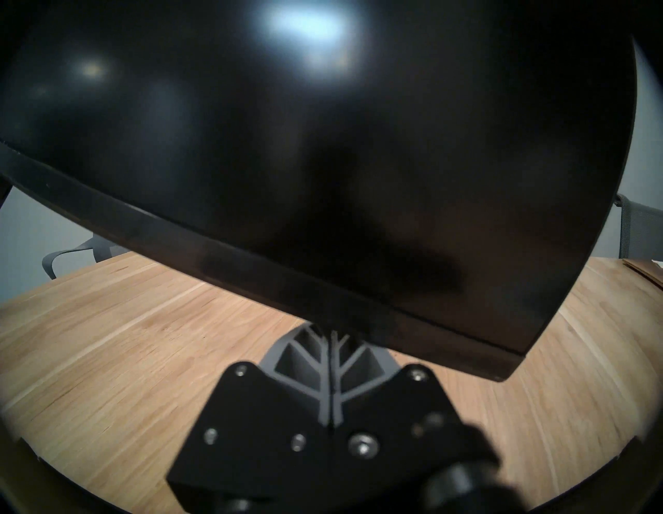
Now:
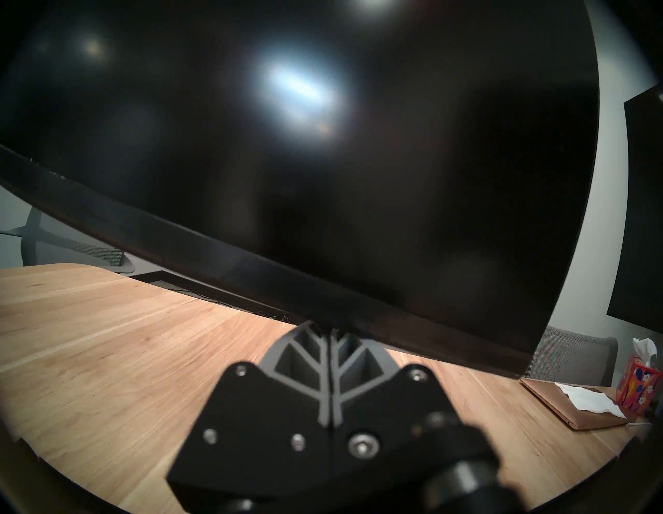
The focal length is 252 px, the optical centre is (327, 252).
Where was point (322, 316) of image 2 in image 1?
moved
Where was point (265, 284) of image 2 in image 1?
moved
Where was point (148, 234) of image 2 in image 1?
moved
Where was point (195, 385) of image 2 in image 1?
hidden
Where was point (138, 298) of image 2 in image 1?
hidden
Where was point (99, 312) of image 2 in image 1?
hidden
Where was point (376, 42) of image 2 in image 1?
out of view
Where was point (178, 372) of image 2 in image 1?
hidden
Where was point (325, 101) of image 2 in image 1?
moved
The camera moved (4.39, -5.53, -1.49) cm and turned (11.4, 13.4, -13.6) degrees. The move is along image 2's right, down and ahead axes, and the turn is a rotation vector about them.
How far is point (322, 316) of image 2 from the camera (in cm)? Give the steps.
Match in image 1: it moved, so can't triangulate
Estimated depth ≈ 9.3 cm
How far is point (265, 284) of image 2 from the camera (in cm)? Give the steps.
Match in image 1: it moved, so can't triangulate
Estimated depth ≈ 8.9 cm
